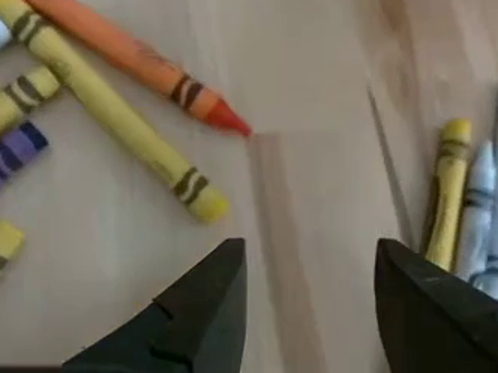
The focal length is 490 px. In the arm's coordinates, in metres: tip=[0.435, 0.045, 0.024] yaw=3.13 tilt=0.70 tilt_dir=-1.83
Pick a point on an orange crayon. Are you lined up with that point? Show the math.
Orange crayon: at (132, 57)
Spot straight below the gripper: (293, 282)
Error right in the picture ≈ -0.048 m
Error up in the picture ≈ 0.058 m
Picture right, in the arm's axes = (cos(yaw), sin(yaw)) = (cos(3.13), sin(3.13)) = (-1.000, 0.012)
Picture up, in the arm's axes = (-sin(yaw), cos(yaw)) = (-0.012, -1.000)
Move = error right × picture right + error up × picture up = -0.048 × (-1.000, 0.012) + 0.058 × (-0.012, -1.000) = (0.047, -0.059) m
Goal = tip + move = (0.435, 0.045) + (0.047, -0.059) = (0.482, -0.014) m
Length of the move = √(0.047² + (-0.059)²) = 0.075 m
Lined up (within 0.02 m)? 0.075 ≥ 0.02, so no
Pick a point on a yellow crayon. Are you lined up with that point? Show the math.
Yellow crayon: at (32, 30)
Spot straight below the gripper: (293, 282)
Error right in the picture ≈ -0.074 m
Error up in the picture ≈ 0.062 m
Picture right, in the arm's axes = (cos(yaw), sin(yaw)) = (cos(3.13), sin(3.13)) = (-1.000, 0.012)
Picture up, in the arm's axes = (-sin(yaw), cos(yaw)) = (-0.012, -1.000)
Move = error right × picture right + error up × picture up = -0.074 × (-1.000, 0.012) + 0.062 × (-0.012, -1.000) = (0.073, -0.063) m
Goal = tip + move = (0.435, 0.045) + (0.073, -0.063) = (0.508, -0.018) m
Length of the move = √(0.073² + (-0.063)²) = 0.096 m
Lined up (within 0.02 m)? 0.096 ≥ 0.02, so no
